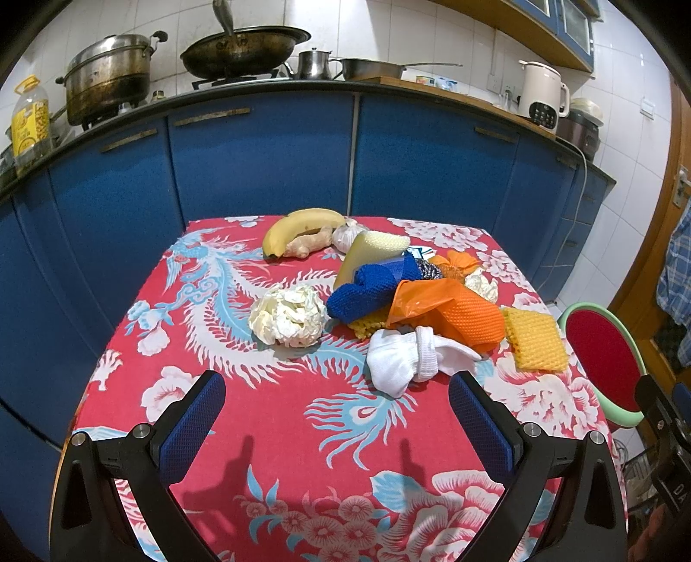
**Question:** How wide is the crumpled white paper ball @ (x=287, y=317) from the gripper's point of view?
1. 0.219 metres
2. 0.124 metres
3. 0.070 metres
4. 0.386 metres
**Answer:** 3. 0.070 metres

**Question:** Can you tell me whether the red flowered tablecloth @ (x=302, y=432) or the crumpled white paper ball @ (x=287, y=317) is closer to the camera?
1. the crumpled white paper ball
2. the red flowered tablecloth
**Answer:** 2. the red flowered tablecloth

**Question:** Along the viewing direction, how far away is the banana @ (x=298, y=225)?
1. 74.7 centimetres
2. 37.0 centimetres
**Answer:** 2. 37.0 centimetres

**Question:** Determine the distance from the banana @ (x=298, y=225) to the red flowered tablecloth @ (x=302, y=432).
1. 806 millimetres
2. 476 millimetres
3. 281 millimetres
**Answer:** 3. 281 millimetres

